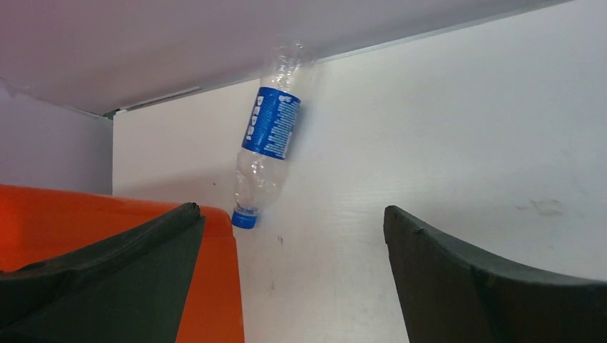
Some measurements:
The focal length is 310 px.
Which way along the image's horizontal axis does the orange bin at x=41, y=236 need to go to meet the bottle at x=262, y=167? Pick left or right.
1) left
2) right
2)
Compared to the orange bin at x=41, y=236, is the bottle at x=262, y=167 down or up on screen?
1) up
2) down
1)
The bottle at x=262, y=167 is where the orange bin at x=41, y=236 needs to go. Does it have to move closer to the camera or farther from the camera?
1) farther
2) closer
1)
